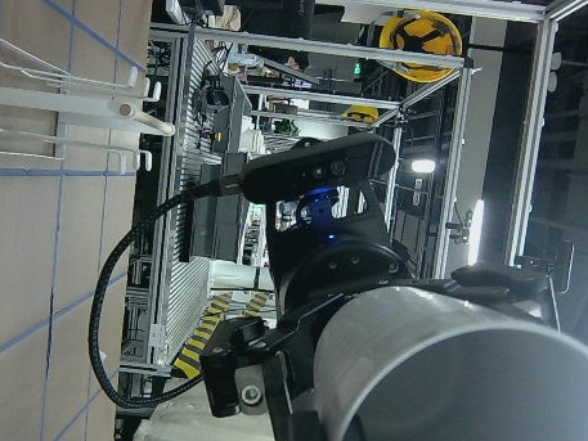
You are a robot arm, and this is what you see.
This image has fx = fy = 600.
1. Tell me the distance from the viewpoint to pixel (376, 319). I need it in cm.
It's roughly 18.1 cm from the lens.
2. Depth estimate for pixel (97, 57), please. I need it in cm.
Roughly 105.1 cm from the viewpoint.
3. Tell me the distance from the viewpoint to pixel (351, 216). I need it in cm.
It's about 33.4 cm away.
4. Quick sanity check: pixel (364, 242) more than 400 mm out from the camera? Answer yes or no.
No.
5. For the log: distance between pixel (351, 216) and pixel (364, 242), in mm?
Estimated: 32 mm.
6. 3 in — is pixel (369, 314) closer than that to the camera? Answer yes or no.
No.
